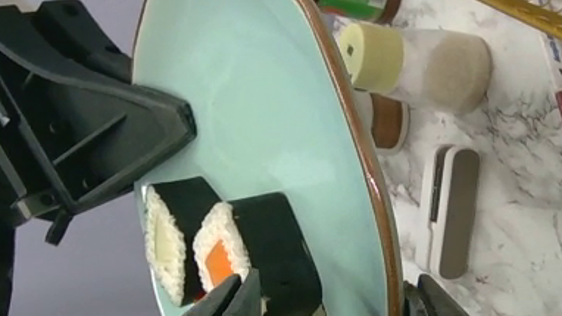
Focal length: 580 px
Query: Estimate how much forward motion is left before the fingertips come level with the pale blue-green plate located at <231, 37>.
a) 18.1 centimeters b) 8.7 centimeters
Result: b)
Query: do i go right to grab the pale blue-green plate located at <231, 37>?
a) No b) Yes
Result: a)
